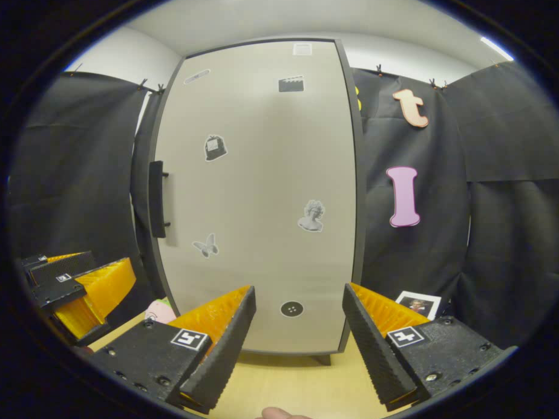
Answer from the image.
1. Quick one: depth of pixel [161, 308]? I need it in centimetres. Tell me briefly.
Looking through the camera, pixel [161, 308] is about 53.3 cm away.
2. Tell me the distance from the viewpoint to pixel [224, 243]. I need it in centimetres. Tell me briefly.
Measured from the camera, pixel [224, 243] is 31.2 cm away.
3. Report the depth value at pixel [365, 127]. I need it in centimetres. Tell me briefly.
Relative to the camera, pixel [365, 127] sits at a depth of 81.4 cm.
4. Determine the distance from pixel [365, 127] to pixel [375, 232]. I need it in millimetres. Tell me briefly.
The estimated distance from pixel [375, 232] to pixel [365, 127] is 575 mm.
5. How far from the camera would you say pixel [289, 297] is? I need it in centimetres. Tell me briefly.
The estimated depth of pixel [289, 297] from the camera is 31.2 cm.
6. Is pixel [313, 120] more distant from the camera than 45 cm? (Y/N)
N
